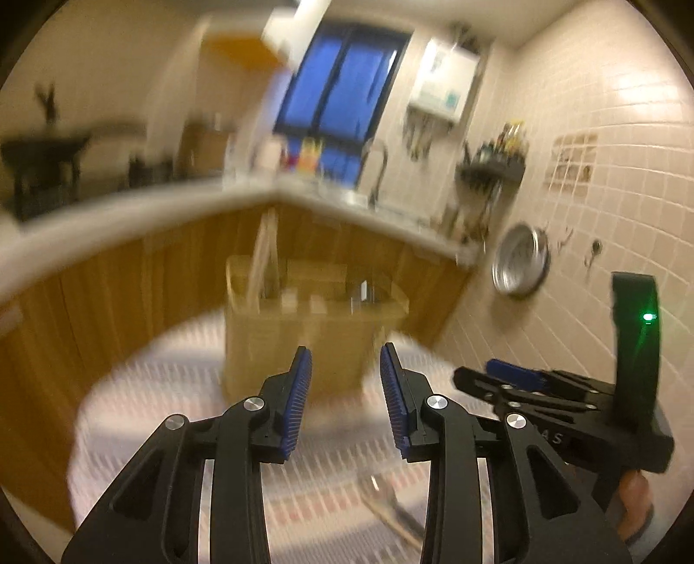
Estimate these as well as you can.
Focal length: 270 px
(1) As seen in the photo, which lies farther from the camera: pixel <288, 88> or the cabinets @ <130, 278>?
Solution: pixel <288, 88>
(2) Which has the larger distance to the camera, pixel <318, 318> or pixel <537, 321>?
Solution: pixel <537, 321>
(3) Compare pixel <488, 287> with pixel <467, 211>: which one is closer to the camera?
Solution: pixel <488, 287>
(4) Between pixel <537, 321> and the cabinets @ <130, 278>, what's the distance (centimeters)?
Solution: 109.5
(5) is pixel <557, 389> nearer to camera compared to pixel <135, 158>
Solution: Yes
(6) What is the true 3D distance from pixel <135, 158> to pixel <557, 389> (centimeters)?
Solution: 105.6
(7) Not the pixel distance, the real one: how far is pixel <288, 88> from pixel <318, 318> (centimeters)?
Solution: 195.6
